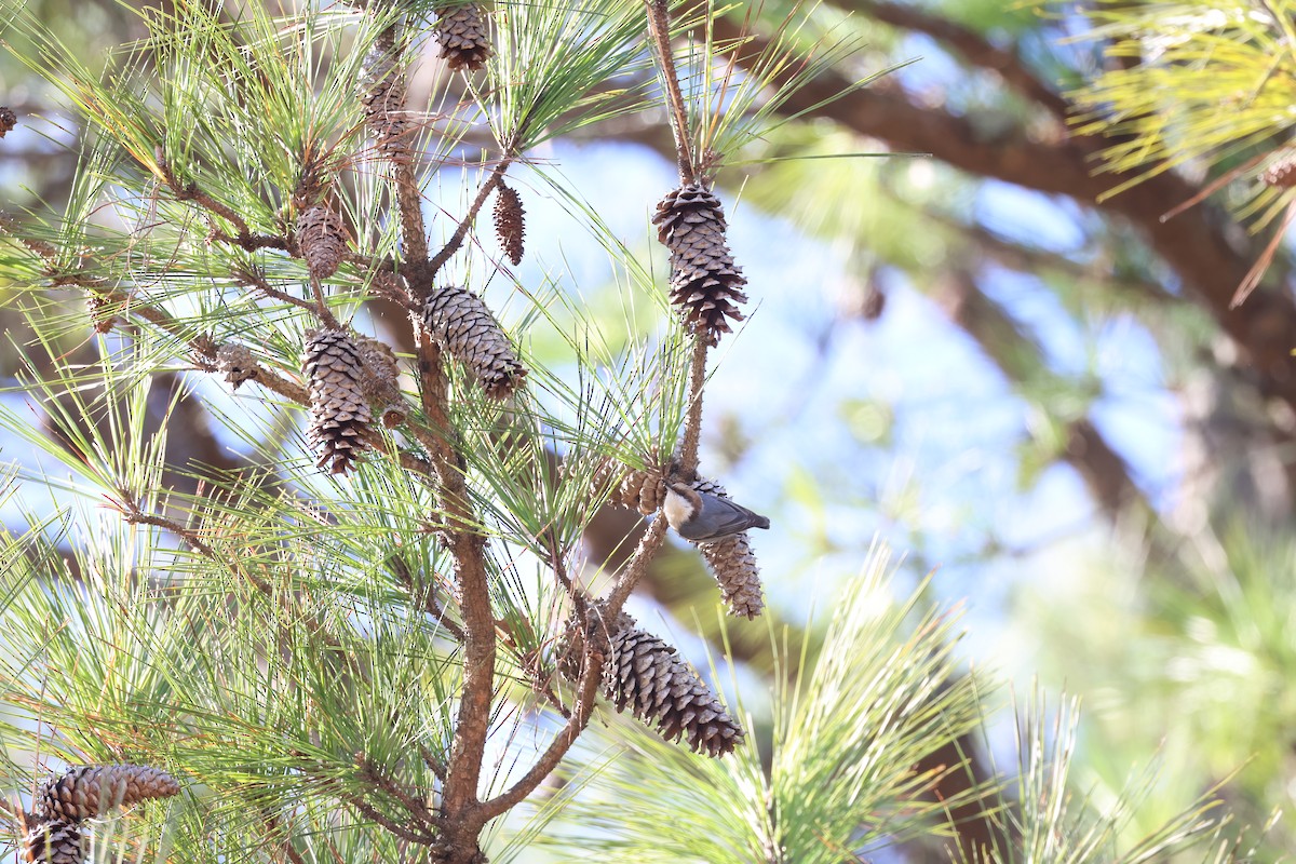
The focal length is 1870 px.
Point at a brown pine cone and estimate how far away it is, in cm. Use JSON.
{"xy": [648, 680], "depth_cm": 120.0}
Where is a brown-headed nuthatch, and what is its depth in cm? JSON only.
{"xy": [706, 514], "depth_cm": 119.4}
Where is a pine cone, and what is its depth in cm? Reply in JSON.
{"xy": [700, 260], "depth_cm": 121.1}
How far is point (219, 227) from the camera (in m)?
1.290
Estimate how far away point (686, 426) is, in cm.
124.9
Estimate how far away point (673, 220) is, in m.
1.233
